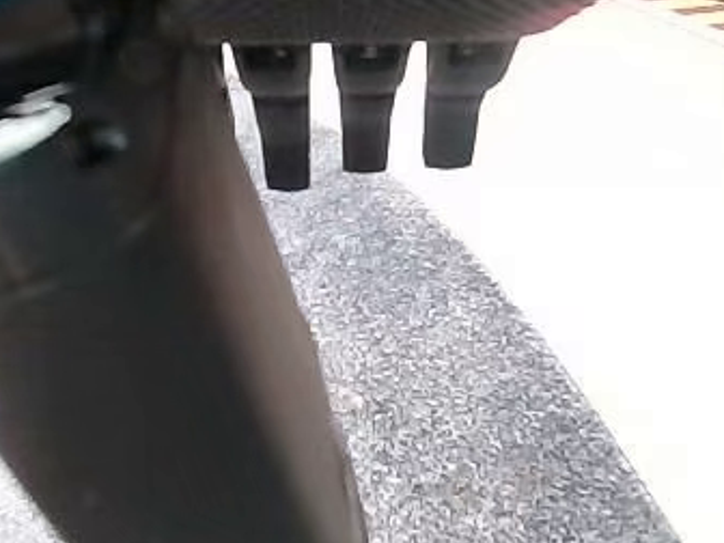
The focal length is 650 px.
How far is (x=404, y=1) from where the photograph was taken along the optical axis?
6.6cm

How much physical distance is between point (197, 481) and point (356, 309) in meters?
0.488

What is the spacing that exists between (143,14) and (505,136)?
65.6 centimetres

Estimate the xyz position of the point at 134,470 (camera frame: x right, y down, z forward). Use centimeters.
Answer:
(-3.7, 3.2, 10.5)

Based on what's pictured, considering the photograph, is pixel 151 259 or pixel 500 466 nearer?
pixel 151 259

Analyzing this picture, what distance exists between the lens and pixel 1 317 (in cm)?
8.8

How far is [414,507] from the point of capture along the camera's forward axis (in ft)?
1.539

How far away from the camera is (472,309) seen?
558 millimetres

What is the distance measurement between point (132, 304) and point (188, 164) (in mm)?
23

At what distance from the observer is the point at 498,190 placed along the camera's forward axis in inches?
25.18

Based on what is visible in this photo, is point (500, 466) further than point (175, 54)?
Yes

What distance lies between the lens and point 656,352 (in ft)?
1.625

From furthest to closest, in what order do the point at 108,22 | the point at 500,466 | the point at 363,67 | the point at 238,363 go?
the point at 500,466 > the point at 363,67 > the point at 238,363 > the point at 108,22

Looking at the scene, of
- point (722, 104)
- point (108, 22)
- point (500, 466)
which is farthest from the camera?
point (722, 104)

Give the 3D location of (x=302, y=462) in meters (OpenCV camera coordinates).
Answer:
(-0.011, 0.035, 0.123)

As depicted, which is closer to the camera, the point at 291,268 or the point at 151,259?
the point at 151,259

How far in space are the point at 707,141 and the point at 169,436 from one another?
624 millimetres

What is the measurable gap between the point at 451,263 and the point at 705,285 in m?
0.194

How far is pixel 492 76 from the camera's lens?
0.145 m

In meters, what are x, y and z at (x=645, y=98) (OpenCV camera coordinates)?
(0.279, -0.173, 0.665)

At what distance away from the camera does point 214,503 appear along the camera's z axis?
0.372 ft

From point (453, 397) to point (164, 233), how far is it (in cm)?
45.8

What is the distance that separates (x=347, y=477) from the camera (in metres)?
0.141
